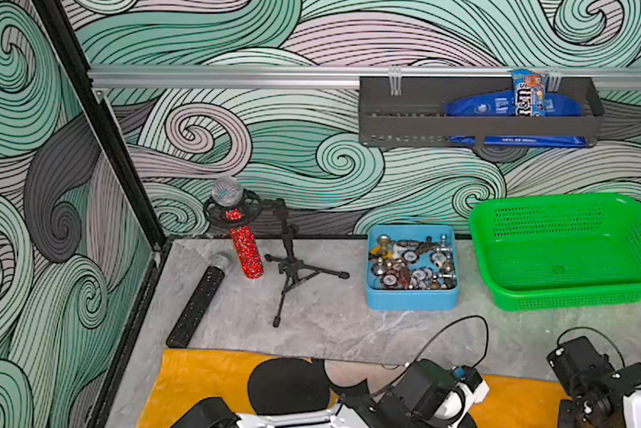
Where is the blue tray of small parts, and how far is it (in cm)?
(414, 267), 117.3 cm
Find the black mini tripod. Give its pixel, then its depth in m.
(293, 270), 1.093 m
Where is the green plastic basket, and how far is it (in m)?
(576, 251), 1.197 m
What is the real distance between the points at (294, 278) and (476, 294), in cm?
37.1
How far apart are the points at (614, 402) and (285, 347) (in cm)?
62.4
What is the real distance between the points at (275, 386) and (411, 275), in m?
0.365
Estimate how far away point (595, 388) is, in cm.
65.9
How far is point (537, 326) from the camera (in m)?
1.084
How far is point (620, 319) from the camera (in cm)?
109.7
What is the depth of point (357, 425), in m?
0.632
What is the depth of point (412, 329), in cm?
108.4
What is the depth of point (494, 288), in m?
1.033
